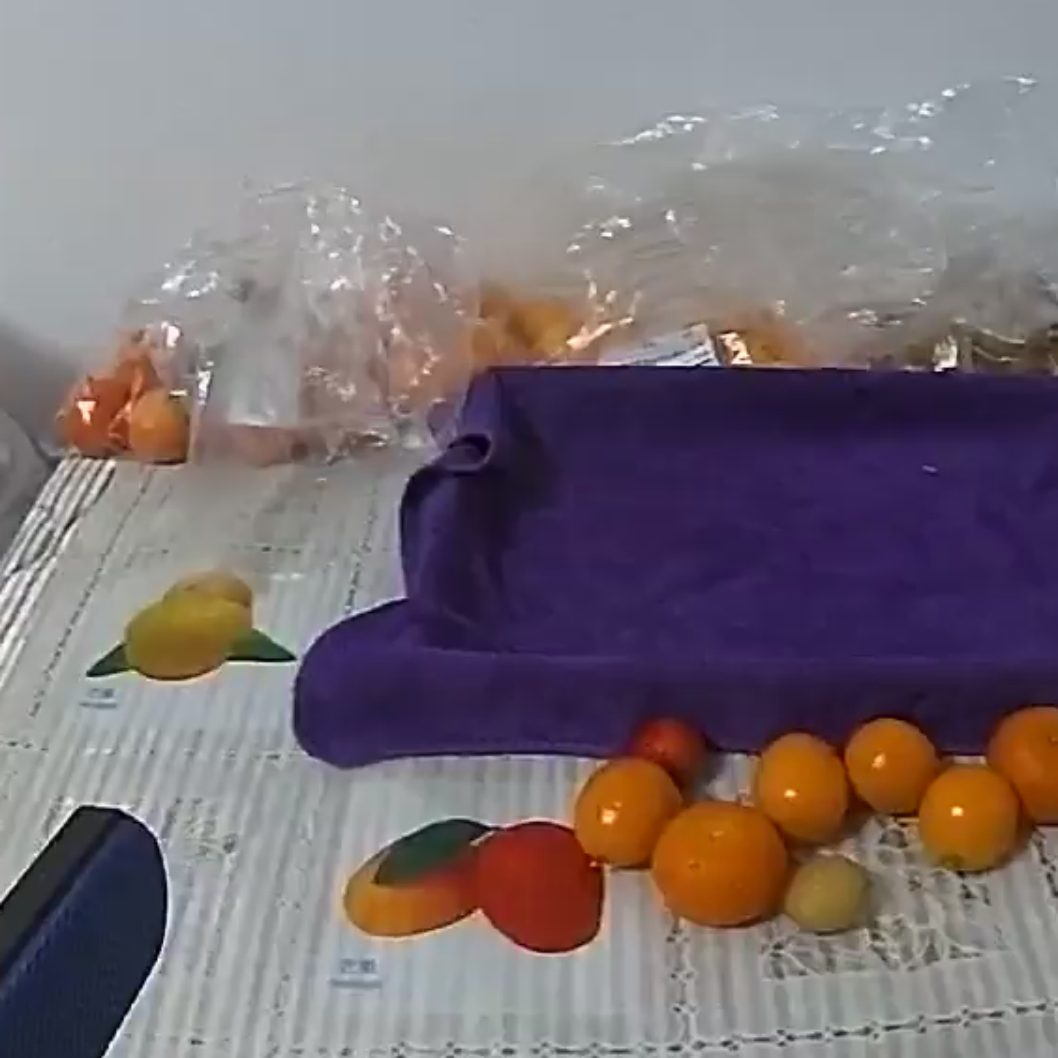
Q1. To push the purple towel at <753, 554> off the nearer of the photo's left and right edges, which side of it do I poke, right or left?
A1. Left.

Q2. Counting objects from the left edge of the photo, would the orange at <721, 860> be counted before the red fruit at <533, 876>?
A2. No.

Q3. To drag the small round yellow-brown fruit at <826, 893> away from the red fruit at <533, 876>, should I pull it rightward in the picture?
A3. Yes.

